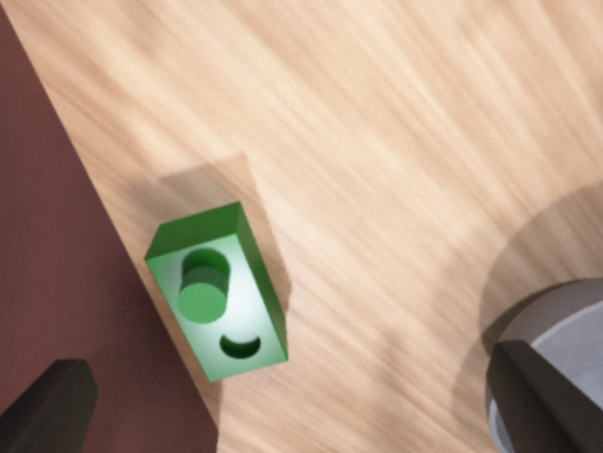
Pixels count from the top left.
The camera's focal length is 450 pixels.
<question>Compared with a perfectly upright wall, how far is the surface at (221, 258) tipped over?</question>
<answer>approx. 90°</answer>
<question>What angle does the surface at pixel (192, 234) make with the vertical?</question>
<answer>approx. 0°</answer>
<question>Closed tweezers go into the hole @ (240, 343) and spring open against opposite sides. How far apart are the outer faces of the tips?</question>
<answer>approx. 17 millimeters</answer>
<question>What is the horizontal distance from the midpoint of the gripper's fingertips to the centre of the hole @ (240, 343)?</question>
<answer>approx. 50 millimeters</answer>
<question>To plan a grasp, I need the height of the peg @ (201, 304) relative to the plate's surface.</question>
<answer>approx. 11 millimeters</answer>
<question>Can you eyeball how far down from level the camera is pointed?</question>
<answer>approx. 63°</answer>
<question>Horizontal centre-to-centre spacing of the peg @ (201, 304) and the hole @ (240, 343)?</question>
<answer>approx. 31 millimeters</answer>
